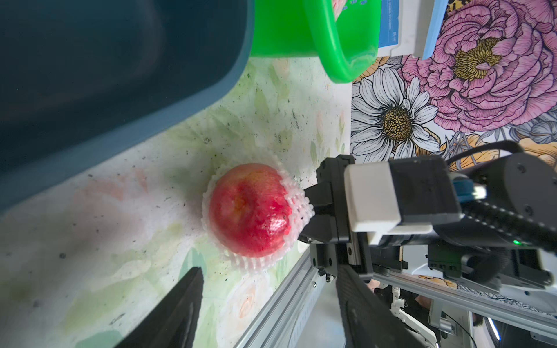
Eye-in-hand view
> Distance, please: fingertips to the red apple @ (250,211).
39 mm
